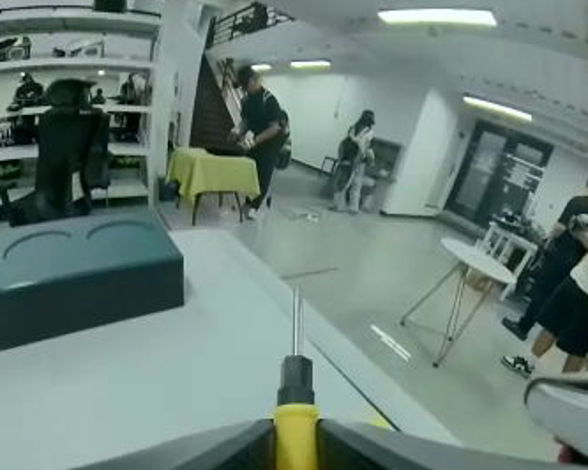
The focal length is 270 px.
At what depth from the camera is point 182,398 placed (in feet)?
0.620

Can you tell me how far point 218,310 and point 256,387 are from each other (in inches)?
4.65

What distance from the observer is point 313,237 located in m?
2.934

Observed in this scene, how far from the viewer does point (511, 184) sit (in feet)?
16.418

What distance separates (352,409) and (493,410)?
168.2 cm

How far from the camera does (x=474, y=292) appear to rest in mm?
2646

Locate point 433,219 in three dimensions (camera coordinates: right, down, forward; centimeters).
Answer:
(329.1, -44.9, 595.8)

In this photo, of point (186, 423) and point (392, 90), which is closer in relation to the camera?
point (186, 423)

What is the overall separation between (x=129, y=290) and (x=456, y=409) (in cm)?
163.4

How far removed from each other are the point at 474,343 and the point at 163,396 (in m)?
2.275

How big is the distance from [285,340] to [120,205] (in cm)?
303.8

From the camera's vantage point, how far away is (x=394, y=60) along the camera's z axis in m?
4.374

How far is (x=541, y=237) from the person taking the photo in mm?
2344

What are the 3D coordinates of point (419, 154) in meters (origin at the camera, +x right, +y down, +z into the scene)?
(2.237, -1.519, 4.603)

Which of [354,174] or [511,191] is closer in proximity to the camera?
[354,174]

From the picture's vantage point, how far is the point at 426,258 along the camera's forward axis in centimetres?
324.8

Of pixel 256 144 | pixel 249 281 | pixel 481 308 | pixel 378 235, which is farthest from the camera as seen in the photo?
pixel 378 235

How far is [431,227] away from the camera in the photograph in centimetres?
521.6

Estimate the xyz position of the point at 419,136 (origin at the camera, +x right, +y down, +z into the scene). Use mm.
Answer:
(2134, -1761, 4376)

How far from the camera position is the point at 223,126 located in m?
6.129

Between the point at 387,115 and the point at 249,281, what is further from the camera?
the point at 387,115

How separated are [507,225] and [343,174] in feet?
8.074

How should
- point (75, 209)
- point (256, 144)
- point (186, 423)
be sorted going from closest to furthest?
point (186, 423)
point (75, 209)
point (256, 144)
